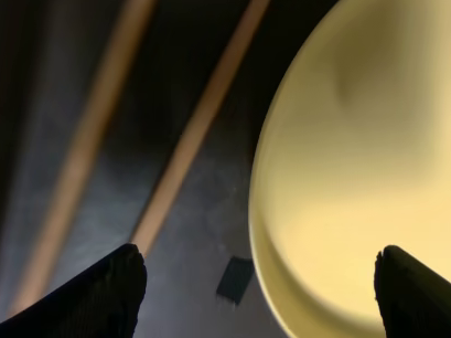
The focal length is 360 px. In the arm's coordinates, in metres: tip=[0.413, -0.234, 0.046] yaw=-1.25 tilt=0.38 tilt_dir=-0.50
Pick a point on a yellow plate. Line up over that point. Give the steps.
Yellow plate: pixel (430, 155)
Going straight down, the gripper lands at: (219, 204)
Offset right in the image ≈ 0.093 m
Offset up in the image ≈ 0.016 m
Image right, in the arm's axes = (cos(yaw), sin(yaw)) = (cos(-1.25), sin(-1.25)) = (0.315, -0.949)
Image up, in the arm's axes = (-sin(yaw), cos(yaw)) = (0.949, 0.315)
Move = offset right * image right + offset up * image up = 0.093 * (0.315, -0.949) + 0.016 * (0.949, 0.315) = (0.044, -0.083) m
Goal = tip + move = (0.413, -0.234) + (0.044, -0.083) = (0.457, -0.317) m
Distance to move = sqrt(0.044^2 + (-0.083)^2) = 0.094 m
Lined up already (within 0.02 m)? 0.094 >= 0.02, so no
